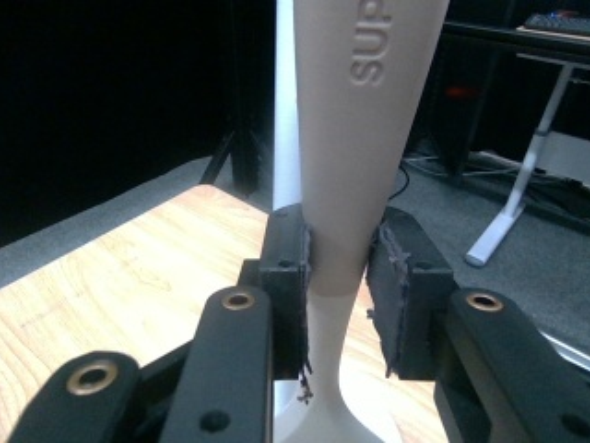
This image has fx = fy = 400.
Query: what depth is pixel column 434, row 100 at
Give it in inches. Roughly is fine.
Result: roughly 73 inches
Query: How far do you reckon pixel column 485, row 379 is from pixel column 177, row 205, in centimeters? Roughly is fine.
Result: roughly 63 centimeters
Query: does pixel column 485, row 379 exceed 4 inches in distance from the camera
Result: no
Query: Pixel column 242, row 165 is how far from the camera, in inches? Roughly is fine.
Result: roughly 67 inches
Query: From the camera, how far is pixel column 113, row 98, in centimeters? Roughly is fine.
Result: roughly 124 centimeters
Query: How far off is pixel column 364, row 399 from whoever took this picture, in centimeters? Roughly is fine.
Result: roughly 39 centimeters
